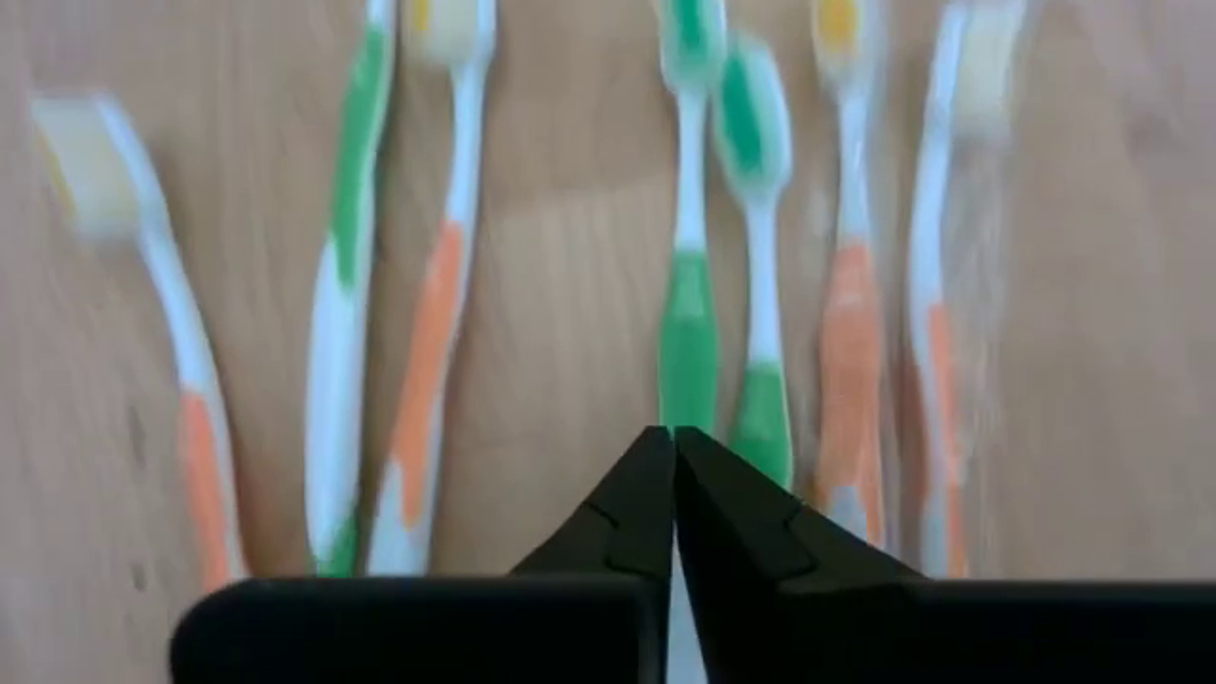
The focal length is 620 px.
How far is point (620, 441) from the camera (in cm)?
12.7
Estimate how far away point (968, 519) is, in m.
0.12
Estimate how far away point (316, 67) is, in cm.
13.9
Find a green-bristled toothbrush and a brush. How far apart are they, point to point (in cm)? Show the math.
Green-bristled toothbrush: pixel (344, 274), depth: about 12.8 cm
Brush: pixel (95, 154), depth: about 12.9 cm
Gap in the image plane: about 6.0 cm
Depth gap = 12.9 - 12.8 = 0.1 cm
Straight-line distance = sqrt(gap in the image plane^2 + depth gap^2) = sqrt(6.0^2 + 0.1^2) = 6.0 cm
